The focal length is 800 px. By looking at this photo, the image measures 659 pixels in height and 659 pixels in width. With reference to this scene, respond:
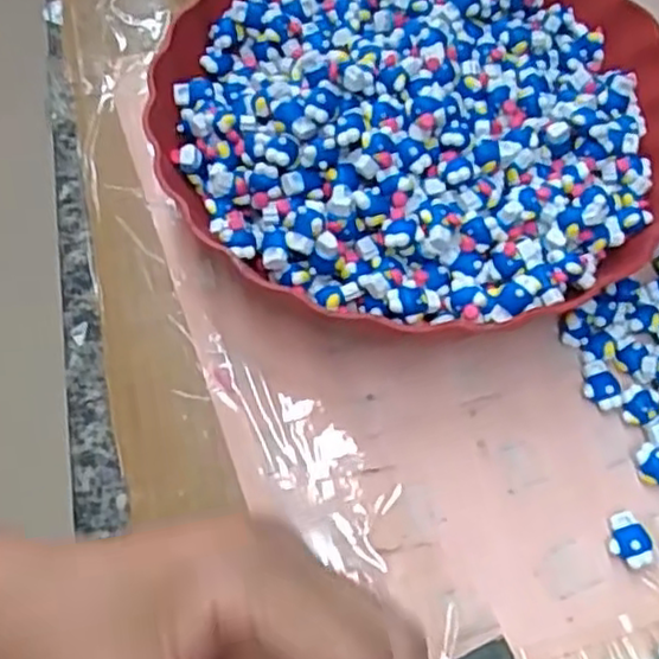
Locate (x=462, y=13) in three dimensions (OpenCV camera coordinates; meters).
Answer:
(0.068, -0.161, 0.404)

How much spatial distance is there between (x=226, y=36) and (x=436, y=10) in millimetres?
107

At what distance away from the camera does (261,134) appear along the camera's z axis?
0.352m

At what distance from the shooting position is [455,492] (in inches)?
12.52

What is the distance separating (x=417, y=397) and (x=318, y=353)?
4.9cm

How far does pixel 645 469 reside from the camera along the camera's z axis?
0.315 meters

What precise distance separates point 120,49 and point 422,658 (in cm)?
36.9

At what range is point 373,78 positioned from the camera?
0.359 m

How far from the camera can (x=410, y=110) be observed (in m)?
0.343

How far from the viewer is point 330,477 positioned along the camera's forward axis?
1.067 ft

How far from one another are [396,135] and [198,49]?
0.403 feet

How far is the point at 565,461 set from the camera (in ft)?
1.072

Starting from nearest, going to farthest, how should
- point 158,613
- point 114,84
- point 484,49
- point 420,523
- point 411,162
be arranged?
point 158,613 → point 420,523 → point 411,162 → point 484,49 → point 114,84

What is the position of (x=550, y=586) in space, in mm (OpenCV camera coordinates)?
(86, 99, 300)

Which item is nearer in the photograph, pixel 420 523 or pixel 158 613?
pixel 158 613

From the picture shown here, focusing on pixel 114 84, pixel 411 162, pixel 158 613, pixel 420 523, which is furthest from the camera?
pixel 114 84

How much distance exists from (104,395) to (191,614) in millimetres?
185

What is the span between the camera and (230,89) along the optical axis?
388 mm

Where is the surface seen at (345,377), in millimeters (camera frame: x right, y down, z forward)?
(7, 21, 348)

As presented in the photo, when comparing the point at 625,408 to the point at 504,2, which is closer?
the point at 625,408

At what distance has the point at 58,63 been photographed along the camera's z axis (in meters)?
0.458

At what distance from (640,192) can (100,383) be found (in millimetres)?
263

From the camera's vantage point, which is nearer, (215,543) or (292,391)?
(215,543)
